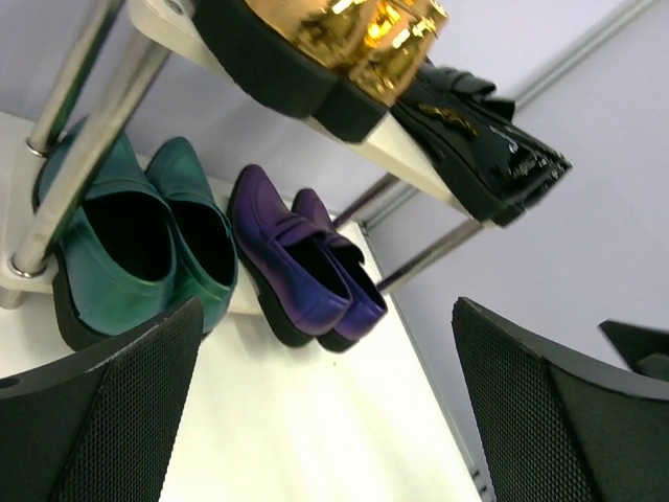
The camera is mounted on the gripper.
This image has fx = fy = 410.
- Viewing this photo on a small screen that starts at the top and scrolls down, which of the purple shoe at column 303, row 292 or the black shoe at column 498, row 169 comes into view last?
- the purple shoe
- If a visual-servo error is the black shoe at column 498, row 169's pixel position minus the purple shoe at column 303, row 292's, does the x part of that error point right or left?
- right
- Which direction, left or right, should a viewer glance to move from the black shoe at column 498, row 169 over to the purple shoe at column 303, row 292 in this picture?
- left
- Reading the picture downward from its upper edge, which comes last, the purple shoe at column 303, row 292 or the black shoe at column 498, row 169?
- the purple shoe
